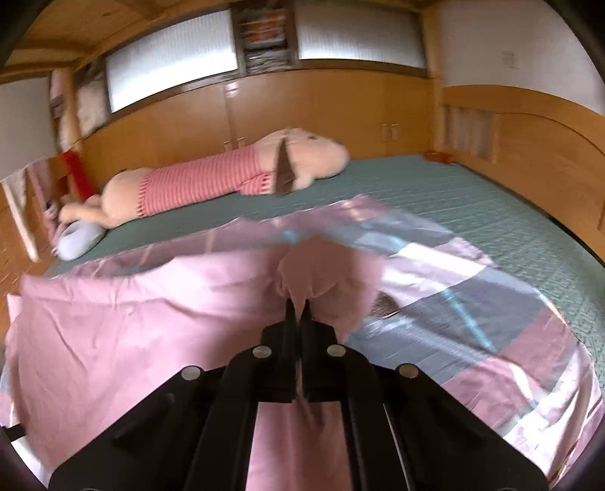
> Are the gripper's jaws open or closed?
The gripper is closed, with its tips together.
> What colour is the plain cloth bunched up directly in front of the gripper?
Pink
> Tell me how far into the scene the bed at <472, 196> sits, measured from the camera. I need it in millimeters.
651
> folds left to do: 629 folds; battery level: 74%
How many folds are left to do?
629 folds
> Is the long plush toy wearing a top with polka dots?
No, its top has stripes rather than polka dots.
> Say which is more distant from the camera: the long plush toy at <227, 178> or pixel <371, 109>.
pixel <371, 109>
